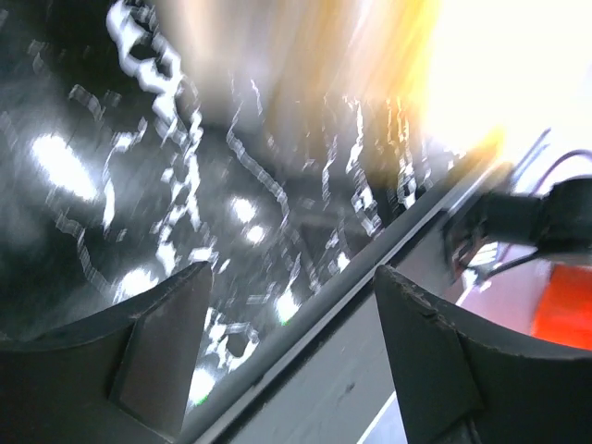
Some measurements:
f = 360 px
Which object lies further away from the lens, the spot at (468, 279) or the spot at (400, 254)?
The spot at (468, 279)
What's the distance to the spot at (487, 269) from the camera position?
Approximately 47.5 centimetres
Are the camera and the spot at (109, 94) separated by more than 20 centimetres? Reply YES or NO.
NO
